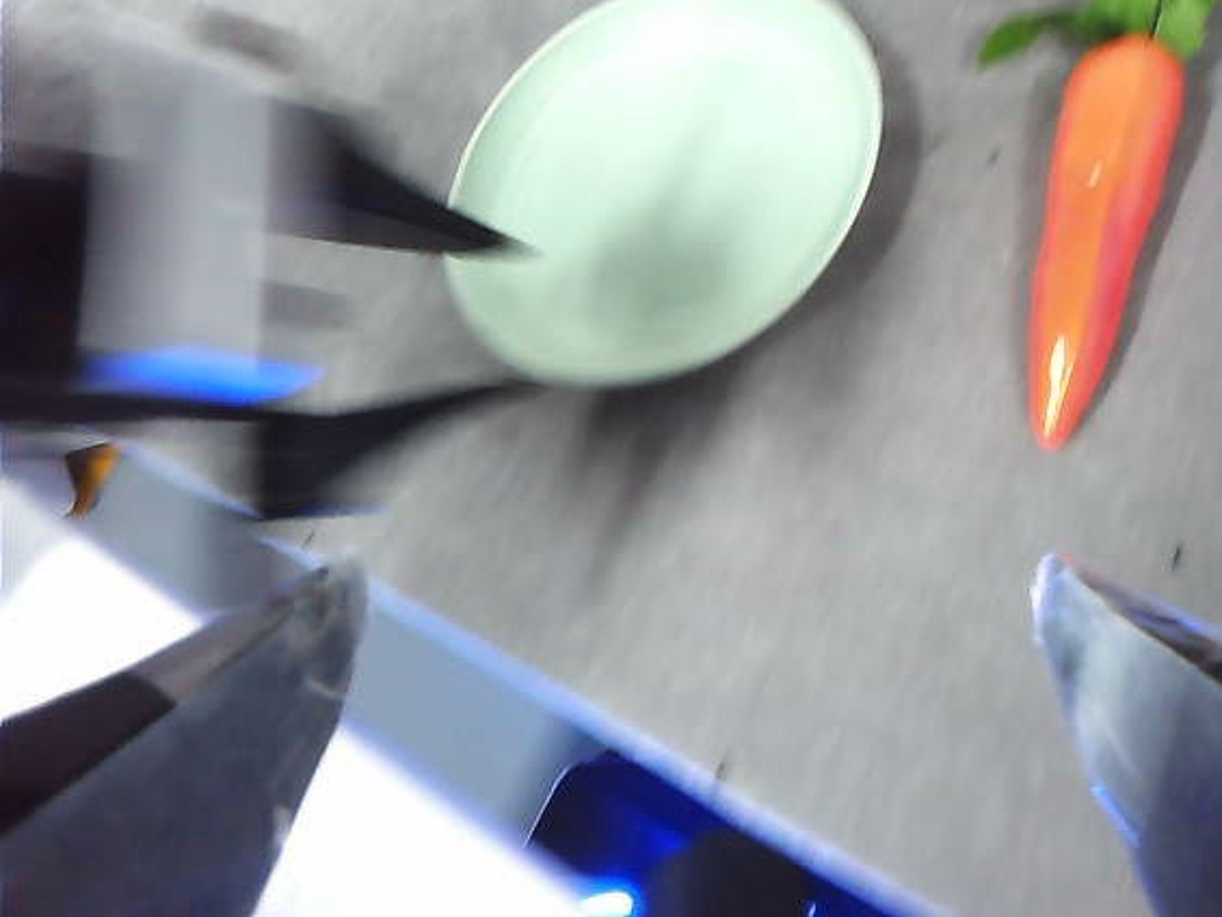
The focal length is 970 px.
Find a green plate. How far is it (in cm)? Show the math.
Pixel: (680, 150)
Opposite edges: (492, 349), (836, 5)
Size in the image = √((836 − 492)² + (349 − 5)²) = 486 px
True size ≈ 21.2 cm
Depth = focal length × true size / size in the image = 970 × 21.2 / 486 = 42.3 cm
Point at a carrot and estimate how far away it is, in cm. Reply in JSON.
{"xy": [1140, 20], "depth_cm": 35.9}
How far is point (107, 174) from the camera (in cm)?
21.4
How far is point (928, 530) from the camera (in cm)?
33.8
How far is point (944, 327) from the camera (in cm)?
36.5
